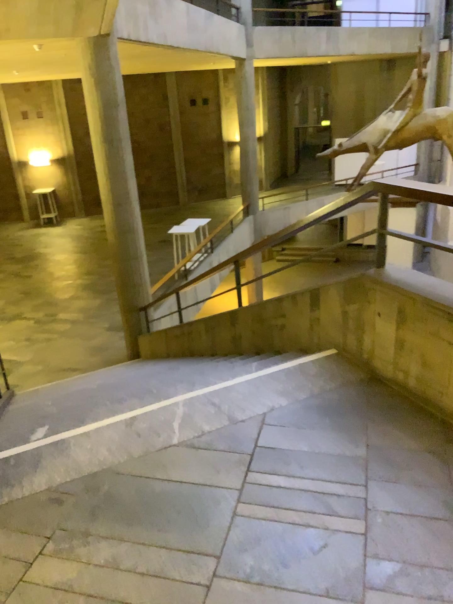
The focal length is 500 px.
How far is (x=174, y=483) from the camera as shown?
1.96 m

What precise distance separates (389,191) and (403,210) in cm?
13

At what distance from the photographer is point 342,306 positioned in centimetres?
276

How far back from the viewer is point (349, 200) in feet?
8.93

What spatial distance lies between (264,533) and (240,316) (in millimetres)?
2470

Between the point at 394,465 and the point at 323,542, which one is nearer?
the point at 323,542

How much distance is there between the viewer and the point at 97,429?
231cm

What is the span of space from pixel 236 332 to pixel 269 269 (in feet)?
2.40

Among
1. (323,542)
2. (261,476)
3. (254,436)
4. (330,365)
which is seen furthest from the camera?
(330,365)

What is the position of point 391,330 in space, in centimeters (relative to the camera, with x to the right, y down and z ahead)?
(79, 17, 240)

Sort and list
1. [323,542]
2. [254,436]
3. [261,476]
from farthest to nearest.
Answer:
[254,436], [261,476], [323,542]

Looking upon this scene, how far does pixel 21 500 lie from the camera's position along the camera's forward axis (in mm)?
1939

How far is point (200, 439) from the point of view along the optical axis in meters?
2.21

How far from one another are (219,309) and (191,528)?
9.58 feet

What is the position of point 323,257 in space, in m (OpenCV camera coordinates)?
(0.59, -0.23, 3.06)

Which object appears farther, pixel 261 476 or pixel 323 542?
pixel 261 476

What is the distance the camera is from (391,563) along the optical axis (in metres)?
1.56

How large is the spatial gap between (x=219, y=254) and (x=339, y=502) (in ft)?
8.58

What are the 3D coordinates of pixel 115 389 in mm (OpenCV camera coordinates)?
(-778, 665, 3572)

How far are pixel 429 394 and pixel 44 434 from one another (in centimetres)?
176

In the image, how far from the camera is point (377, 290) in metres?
2.45

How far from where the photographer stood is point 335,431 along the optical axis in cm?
219

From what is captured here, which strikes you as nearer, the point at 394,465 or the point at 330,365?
the point at 394,465
